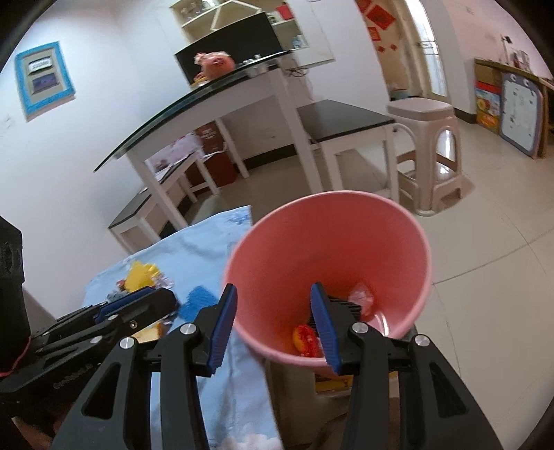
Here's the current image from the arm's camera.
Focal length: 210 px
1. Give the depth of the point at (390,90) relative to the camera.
Looks like 202.5 cm.
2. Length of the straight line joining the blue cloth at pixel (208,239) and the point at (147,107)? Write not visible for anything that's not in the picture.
Around 183.0 cm, point to point.
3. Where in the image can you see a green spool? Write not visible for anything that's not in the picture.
not visible
